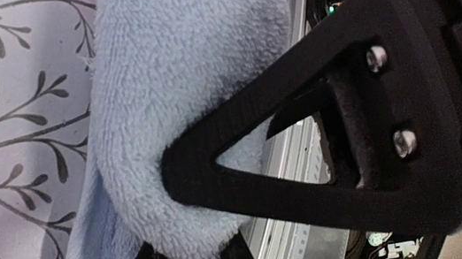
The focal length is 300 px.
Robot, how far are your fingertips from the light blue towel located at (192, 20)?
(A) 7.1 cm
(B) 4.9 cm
(A) 7.1 cm
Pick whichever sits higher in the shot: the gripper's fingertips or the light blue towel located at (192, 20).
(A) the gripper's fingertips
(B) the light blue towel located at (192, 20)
(B) the light blue towel located at (192, 20)
